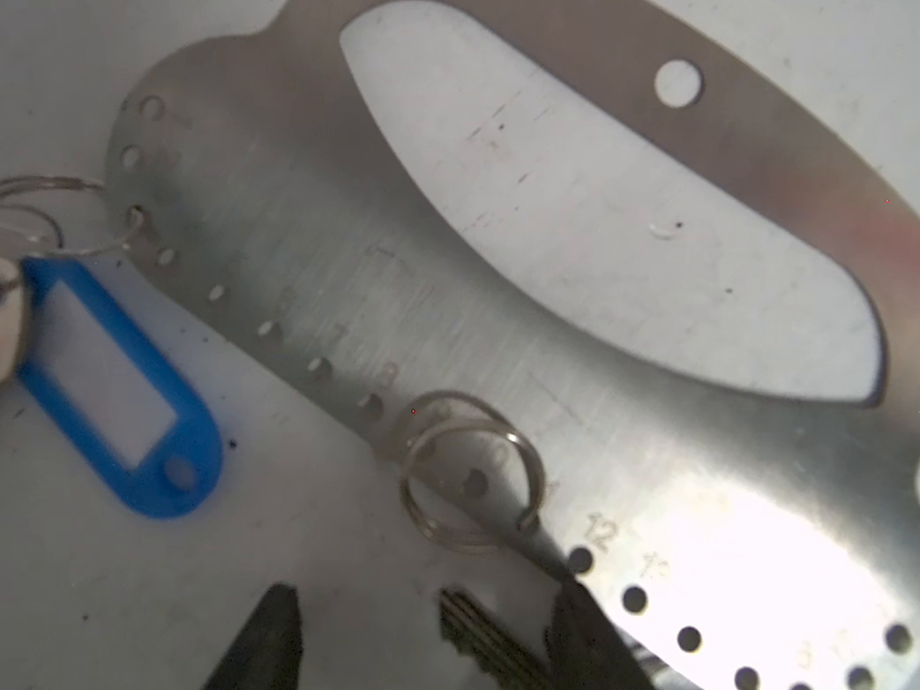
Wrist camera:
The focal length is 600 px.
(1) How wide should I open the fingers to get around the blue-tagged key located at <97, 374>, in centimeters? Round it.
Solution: 2
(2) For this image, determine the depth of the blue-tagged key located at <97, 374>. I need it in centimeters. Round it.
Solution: 10
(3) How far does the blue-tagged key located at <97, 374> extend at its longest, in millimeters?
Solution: 44
